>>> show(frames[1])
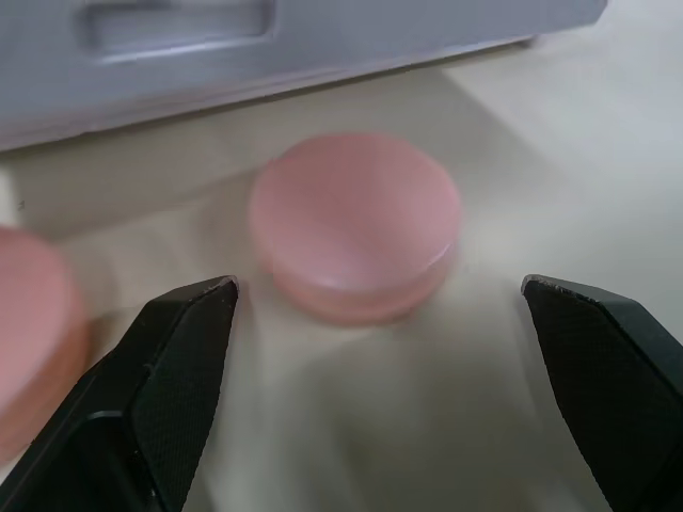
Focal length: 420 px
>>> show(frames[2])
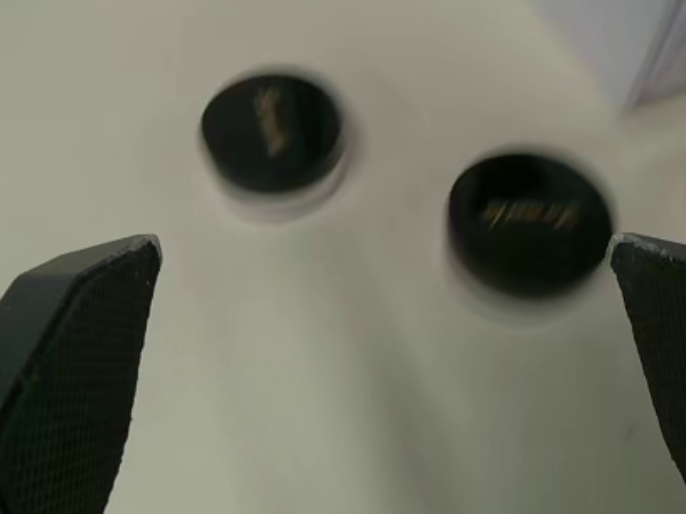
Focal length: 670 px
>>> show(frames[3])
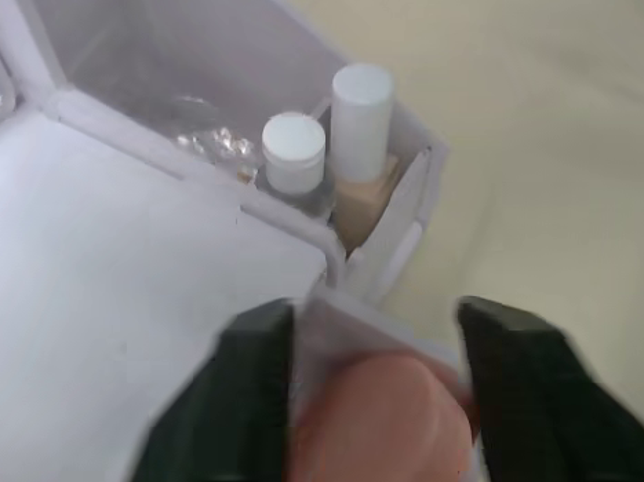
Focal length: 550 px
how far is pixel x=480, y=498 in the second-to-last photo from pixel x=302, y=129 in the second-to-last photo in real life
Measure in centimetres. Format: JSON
{"result_cm": 13.2}

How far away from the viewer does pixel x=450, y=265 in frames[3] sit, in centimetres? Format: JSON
{"result_cm": 31.2}

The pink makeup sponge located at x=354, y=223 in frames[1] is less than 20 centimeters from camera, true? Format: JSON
{"result": true}

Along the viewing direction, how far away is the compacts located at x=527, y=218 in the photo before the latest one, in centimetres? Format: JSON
{"result_cm": 21.1}

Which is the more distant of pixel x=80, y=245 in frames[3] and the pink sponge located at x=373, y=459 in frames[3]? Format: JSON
{"result": "pixel x=80, y=245 in frames[3]"}

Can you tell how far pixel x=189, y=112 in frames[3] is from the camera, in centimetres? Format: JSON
{"result_cm": 31.6}

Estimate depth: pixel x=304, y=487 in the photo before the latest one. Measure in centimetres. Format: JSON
{"result_cm": 20.0}

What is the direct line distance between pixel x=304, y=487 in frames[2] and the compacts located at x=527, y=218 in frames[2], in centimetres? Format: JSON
{"result_cm": 10.7}

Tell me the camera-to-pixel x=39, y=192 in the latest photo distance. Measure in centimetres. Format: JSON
{"result_cm": 17.8}

